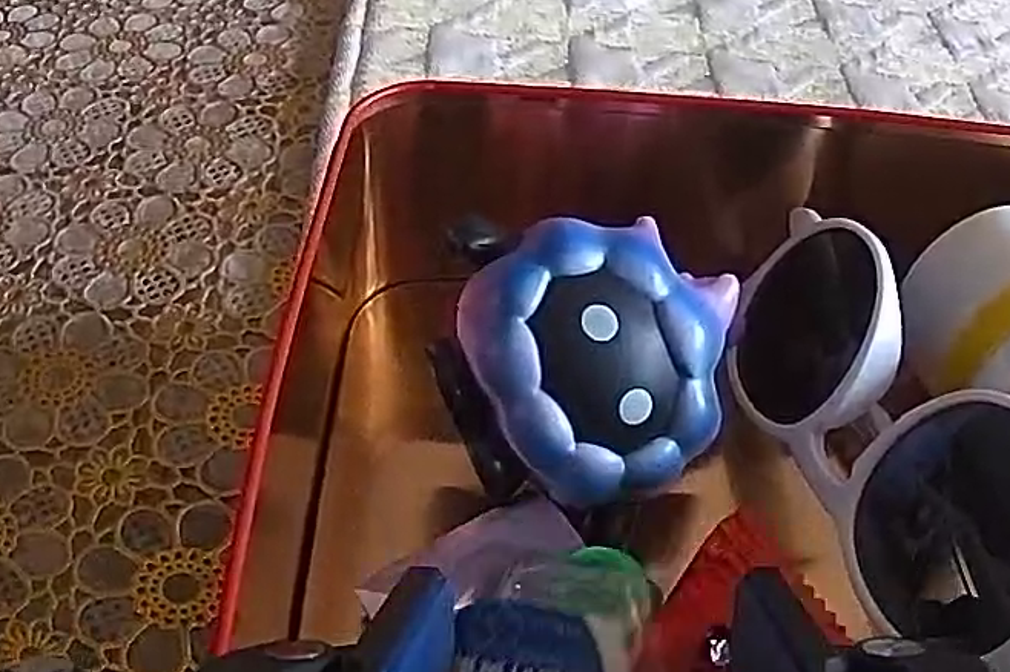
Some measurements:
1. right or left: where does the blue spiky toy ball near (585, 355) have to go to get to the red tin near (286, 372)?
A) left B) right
A
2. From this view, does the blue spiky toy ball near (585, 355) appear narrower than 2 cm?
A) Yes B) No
B
